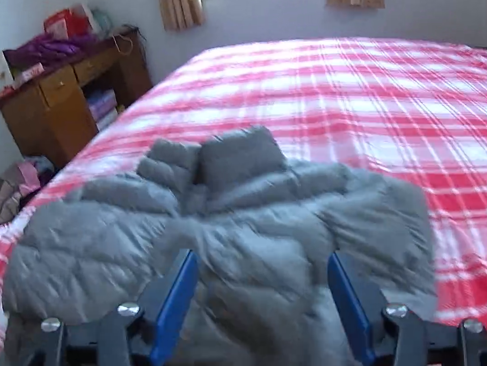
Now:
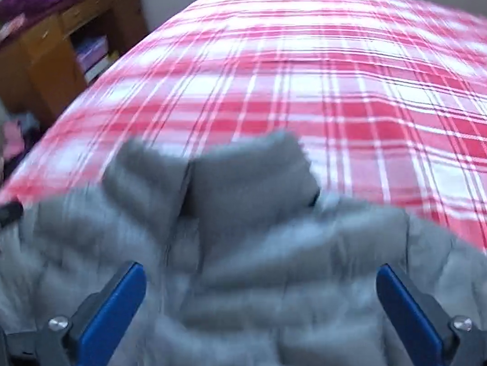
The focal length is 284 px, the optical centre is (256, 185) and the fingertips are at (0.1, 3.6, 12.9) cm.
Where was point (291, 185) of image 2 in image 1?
[263, 154]
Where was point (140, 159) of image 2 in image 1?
[164, 151]
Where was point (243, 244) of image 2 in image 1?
[234, 190]
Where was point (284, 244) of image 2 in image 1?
[259, 185]
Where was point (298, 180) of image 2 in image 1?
[269, 152]
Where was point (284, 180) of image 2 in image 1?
[259, 151]
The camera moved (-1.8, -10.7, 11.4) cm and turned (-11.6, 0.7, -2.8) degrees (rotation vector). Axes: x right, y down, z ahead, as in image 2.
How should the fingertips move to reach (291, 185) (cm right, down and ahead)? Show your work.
In image 1: (263, 154)
Lens distortion: small
Without the rotation = (263, 154) rotated by (11.6, -0.7, 2.8) degrees = (263, 94)
Shift in y = 94 - 185 = -91 px
Pixels from centre = 94 - 185 = -91 px
Depth = (focal length * move down - pixels from centre * move ahead) / shift = (284 * (-10.7) - (-91) * 11.4) / (-91) = (-3038.8 - (-1037.4)) / (-91) = -2001.4 / (-91) = 22.0 cm
Right of the camera = (x - centre x) * depth / focal length = (291 - 256) * 22.0 / 284 = 2.7 cm
Down from the camera = (y - centre y) * depth / focal length = (185 - 185) * 22.0 / 284 = 0.0 cm
From the fingertips = (right, down, depth) - fingertips = (2.7, 0.0, 22.0) - (0.1, 3.6, 12.9) = (2.6, -3.6, 9.1) cm
Between the fingers? no
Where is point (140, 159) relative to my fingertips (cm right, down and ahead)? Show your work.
In image 1: (164, 151)
Lens distortion: small
Without the rotation = (164, 151) rotated by (11.6, -0.7, 2.8) degrees = (159, 85)
Shift in y = 85 - 159 = -74 px
Pixels from centre = 85 - 185 = -100 px
Depth = (focal length * move down - pixels from centre * move ahead) / shift = (284 * (-10.7) - (-100) * 11.4) / (-74) = (-3038.8 - (-1140)) / (-74) = -1898.8 / (-74) = 25.7 cm
Right of the camera: about -11.3 cm
Down from the camera: about -2.5 cm
From the fingertips = (right, down, depth) - fingertips = (-11.3, -2.5, 25.7) - (0.1, 3.6, 12.9) = (-11.4, -6.1, 12.8) cm
Between the fingers? no
